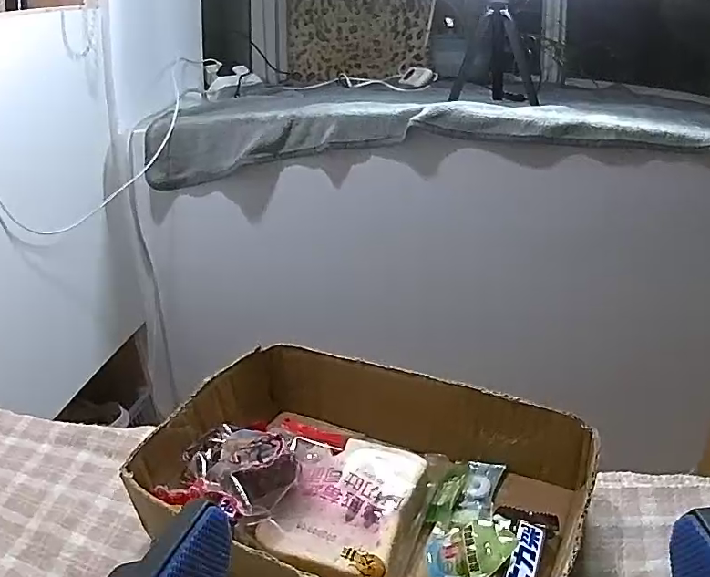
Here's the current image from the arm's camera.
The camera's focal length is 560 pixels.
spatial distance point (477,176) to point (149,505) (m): 0.57
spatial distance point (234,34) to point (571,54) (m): 0.85
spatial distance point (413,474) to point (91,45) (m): 0.74
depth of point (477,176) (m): 0.71
